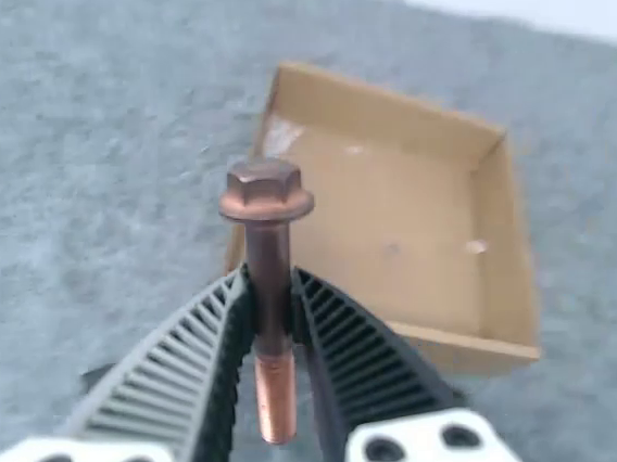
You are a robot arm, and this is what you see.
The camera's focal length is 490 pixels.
Q: The copper bolt at [267, 242] — depth (centimetres)? Leave out the unit.
A: 10.9
Q: From the viewpoint of this shot, is the spot at pixel [82, 233] under 10cm away? Write 1 for yes and 0 for no.
A: 0
Q: From this vantage point, how far off is the spot at pixel [345, 88] (centimetres)? Leave out the unit.
A: 27.0
Q: How far from the camera would you say the spot at pixel [122, 267] is (centimetres)? Leave out the unit.
A: 24.0
Q: Let me know whether the spot at pixel [197, 60] is farther from the camera than 49cm. Write 1 for yes and 0 for no.
A: 0
Q: Given the spot at pixel [474, 316] and the spot at pixel [63, 220], return the one farther from the camera.
A: spot at pixel [474, 316]
Q: Not the pixel distance, the real one: how far is the spot at pixel [197, 60] from the copper bolt at [267, 242] (centimetres)? Leave out the unit.
A: 24.1
